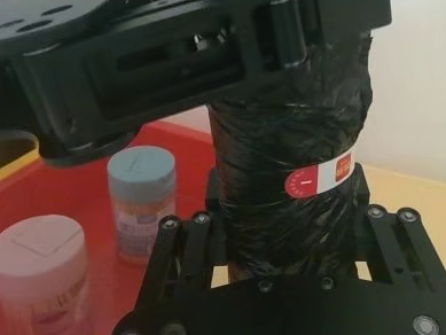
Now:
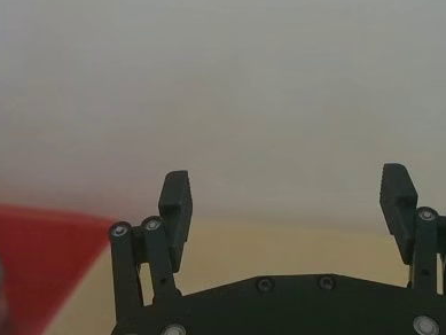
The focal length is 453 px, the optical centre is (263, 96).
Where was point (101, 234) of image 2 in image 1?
hidden
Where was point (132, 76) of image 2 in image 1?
hidden
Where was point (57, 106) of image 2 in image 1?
hidden
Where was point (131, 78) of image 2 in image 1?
hidden
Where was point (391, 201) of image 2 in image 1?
on the gripper
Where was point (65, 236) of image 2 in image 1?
hidden
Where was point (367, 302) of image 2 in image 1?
on the gripper
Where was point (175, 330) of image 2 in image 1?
on the gripper
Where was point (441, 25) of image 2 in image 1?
out of view
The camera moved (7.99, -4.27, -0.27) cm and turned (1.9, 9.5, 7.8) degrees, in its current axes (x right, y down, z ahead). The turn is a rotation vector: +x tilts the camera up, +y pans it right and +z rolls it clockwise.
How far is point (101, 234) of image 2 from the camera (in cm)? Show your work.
Same point in image 1: hidden, so can't triangulate
Depth by eye ≈ 38.2 cm
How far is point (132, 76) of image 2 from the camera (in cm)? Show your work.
Same point in image 1: hidden, so can't triangulate
Depth by eye ≈ 37.3 cm
